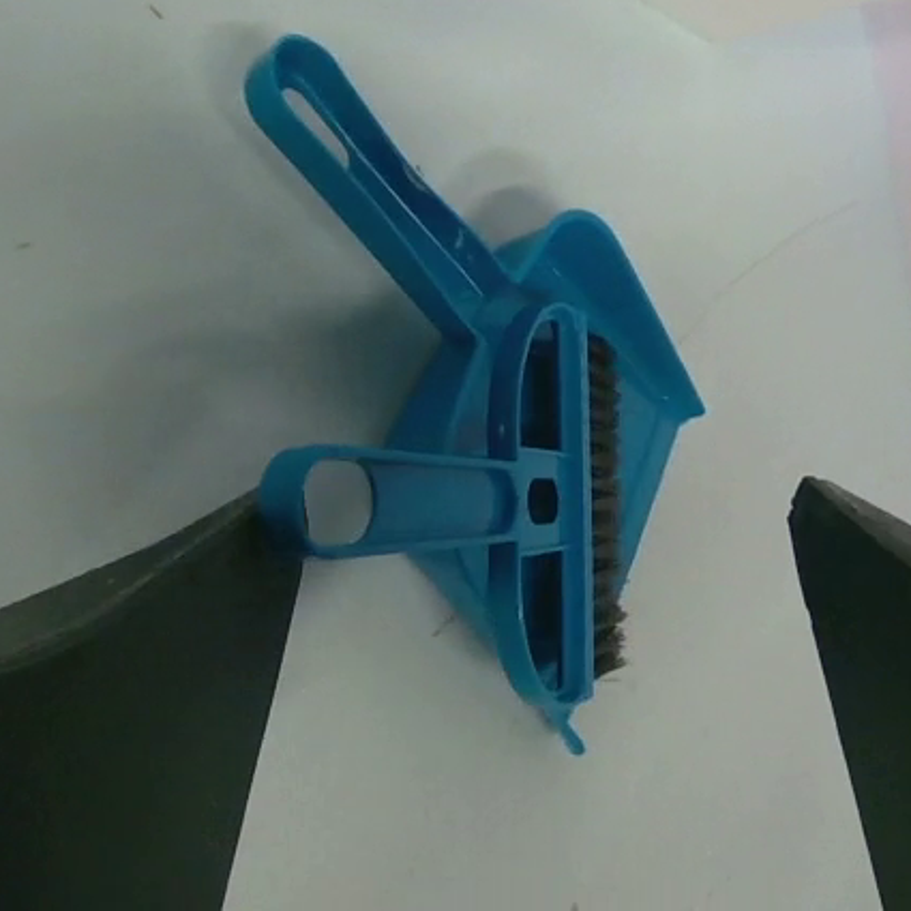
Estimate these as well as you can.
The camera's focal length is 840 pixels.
the blue handle at pixel (427, 247) separation from fingertips (metres) = 0.071
